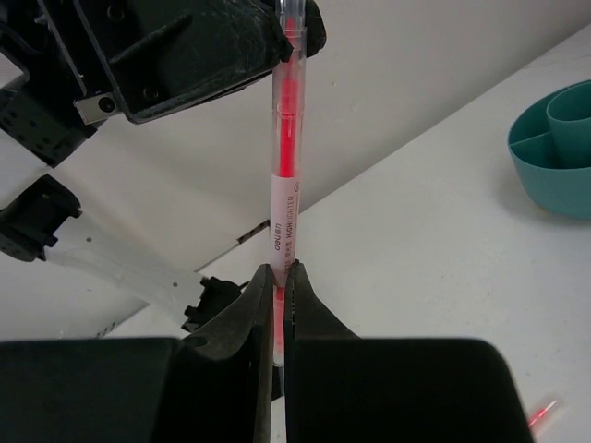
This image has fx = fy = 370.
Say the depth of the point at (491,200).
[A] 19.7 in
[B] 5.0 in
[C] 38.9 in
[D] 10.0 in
A
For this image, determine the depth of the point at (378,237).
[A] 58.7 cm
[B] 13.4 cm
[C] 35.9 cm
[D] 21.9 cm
A
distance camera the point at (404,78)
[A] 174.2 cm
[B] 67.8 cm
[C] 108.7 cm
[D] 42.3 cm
B
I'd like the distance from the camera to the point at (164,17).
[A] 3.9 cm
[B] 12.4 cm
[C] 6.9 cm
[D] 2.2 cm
B
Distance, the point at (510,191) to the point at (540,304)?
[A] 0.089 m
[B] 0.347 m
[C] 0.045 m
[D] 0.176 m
D
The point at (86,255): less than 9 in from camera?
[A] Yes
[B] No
B
